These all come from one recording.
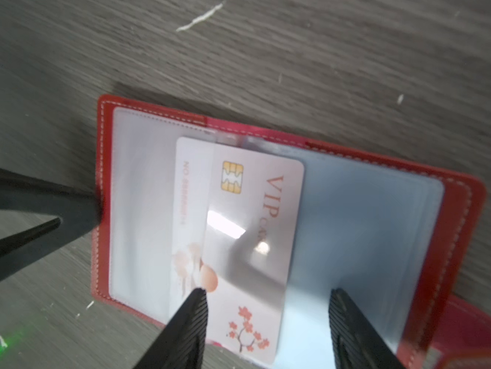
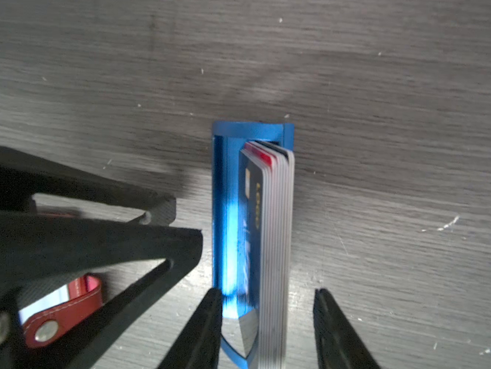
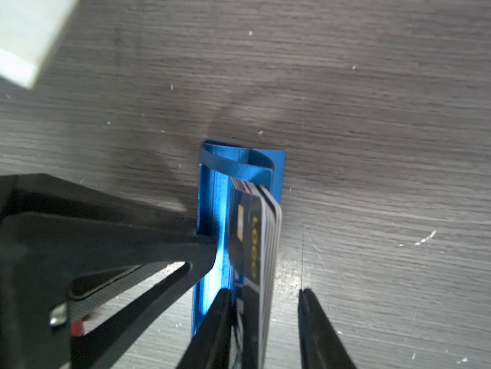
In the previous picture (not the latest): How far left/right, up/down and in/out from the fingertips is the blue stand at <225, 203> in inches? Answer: That's 1.1 inches to the left, 0.4 inches up and 1.7 inches forward.
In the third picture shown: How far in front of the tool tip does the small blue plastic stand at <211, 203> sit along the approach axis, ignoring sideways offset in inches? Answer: I'd say 1.6 inches.
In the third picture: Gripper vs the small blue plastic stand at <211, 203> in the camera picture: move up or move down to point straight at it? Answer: I'd say up.
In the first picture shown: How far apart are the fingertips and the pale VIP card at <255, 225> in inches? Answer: Roughly 1.1 inches.
